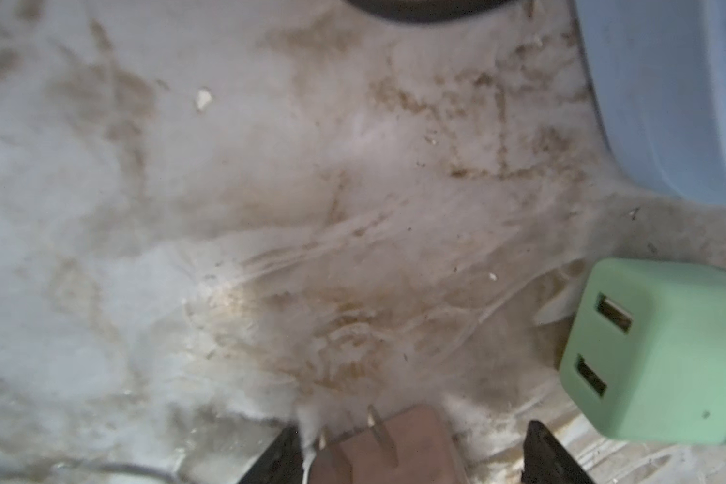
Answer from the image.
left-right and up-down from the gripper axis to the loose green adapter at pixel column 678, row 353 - Right by 60mm; up by 38mm.
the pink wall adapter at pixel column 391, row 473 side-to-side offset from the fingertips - Left by 4mm.
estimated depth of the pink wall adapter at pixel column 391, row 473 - 79mm.
